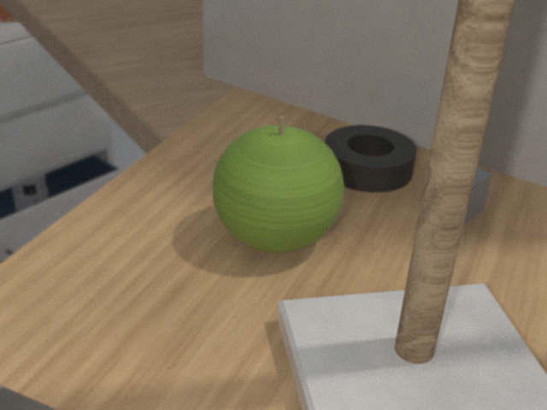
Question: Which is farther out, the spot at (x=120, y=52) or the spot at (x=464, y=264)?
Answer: the spot at (x=120, y=52)

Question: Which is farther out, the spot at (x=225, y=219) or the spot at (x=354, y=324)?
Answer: the spot at (x=225, y=219)

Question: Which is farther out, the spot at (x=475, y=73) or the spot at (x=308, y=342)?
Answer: the spot at (x=308, y=342)

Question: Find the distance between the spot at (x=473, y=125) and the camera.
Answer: 24.7 cm

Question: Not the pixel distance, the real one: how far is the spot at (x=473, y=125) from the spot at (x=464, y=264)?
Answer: 16.8 cm

